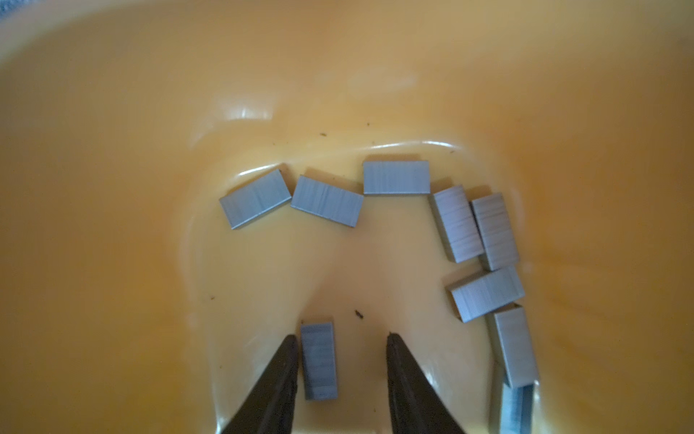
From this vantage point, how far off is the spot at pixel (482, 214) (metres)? 0.097 m
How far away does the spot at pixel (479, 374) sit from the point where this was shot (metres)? 0.099 m
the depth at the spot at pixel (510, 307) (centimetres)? 9.7 cm
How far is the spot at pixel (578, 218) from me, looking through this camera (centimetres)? 8.4 cm
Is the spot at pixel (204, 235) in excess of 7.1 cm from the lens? yes
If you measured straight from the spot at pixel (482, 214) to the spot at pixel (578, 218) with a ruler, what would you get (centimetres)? 2.9 cm
